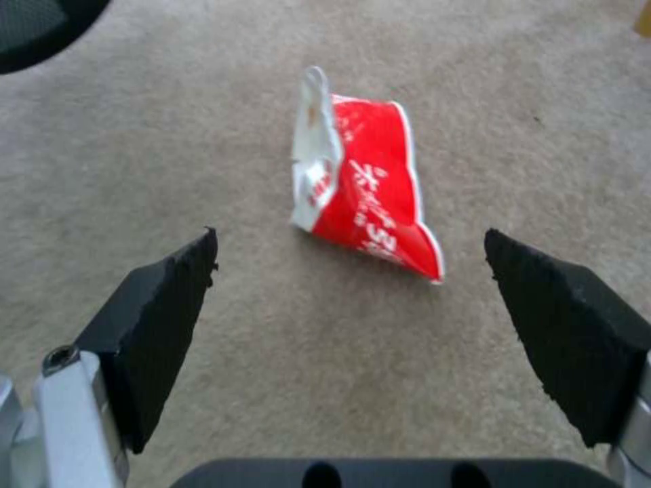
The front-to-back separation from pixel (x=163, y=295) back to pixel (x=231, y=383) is 0.115 meters.
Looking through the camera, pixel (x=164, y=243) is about 0.258 meters away.
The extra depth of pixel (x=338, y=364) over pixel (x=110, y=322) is 0.132 meters.
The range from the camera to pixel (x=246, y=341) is 0.218 meters.
